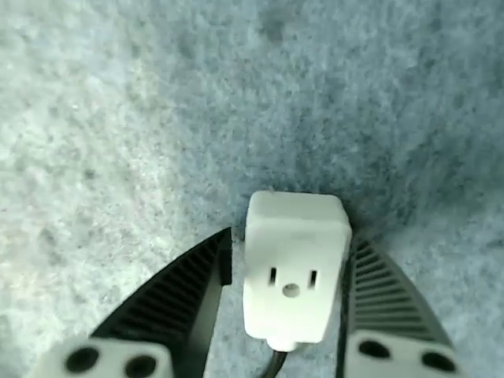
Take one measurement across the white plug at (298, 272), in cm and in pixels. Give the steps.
Actual size ≈ 2.8 cm
Opposite edges: (246, 269), (339, 275)
Size in the image = √((339 − 246)² + (275 − 269)²) = 93 px
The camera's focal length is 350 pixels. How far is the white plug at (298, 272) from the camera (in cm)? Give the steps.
Depth = focal length × actual size ÷ size in the image = 350 × 2.8 ÷ 93 = 10.5 cm
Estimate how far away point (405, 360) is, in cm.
7.1
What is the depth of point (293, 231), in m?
0.100
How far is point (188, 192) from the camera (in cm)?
11.3
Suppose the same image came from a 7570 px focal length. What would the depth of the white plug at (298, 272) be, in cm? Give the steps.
Depth = focal length × actual size ÷ size in the image = 7570 × 2.8 ÷ 93 = 227.9 cm
